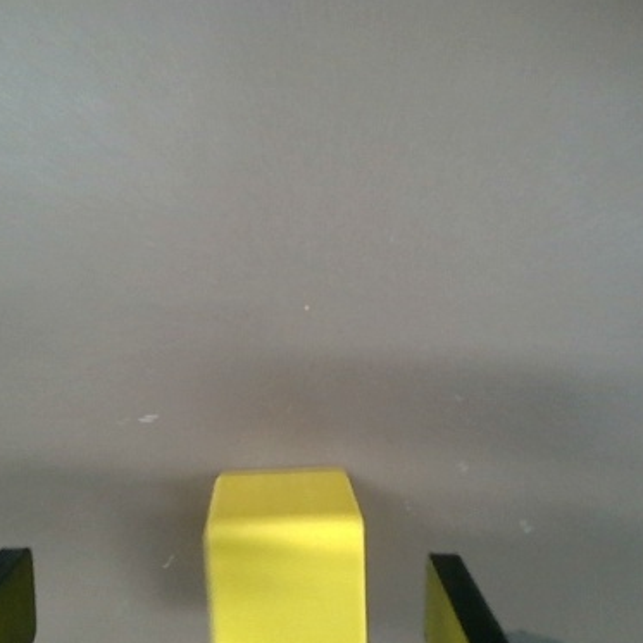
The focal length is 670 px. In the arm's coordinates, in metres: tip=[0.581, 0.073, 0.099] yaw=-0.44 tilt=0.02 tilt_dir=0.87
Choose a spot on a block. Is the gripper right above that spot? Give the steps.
Block: at (285, 530)
Going straight down, the gripper lands at: (248, 456)
Error right in the picture ≈ 0.013 m
Error up in the picture ≈ -0.008 m
Picture right, in the arm's axes = (cos(yaw), sin(yaw)) = (cos(-0.44), sin(-0.44)) = (0.905, -0.426)
Picture up, in the arm's axes = (-sin(yaw), cos(yaw)) = (0.426, 0.905)
Move = error right · picture right + error up · picture up = 0.013 · (0.905, -0.426) + (-0.008) · (0.426, 0.905) = (0.008, -0.013) m
New position = tip + move = (0.581, 0.073) + (0.008, -0.013) = (0.589, 0.060) m
Length of the move = √(0.008² + (-0.013)²) = 0.015 m
Lined up (within 0.02 m)? 0.015 < 0.02, so yes
